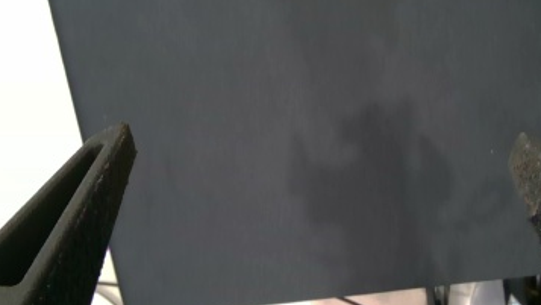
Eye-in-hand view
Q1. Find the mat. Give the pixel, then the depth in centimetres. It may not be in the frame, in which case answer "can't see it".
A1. <405, 40>, 40.1 cm

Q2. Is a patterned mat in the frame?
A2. No

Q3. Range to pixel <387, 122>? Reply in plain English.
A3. Looking through the camera, pixel <387, 122> is about 41.1 cm away.

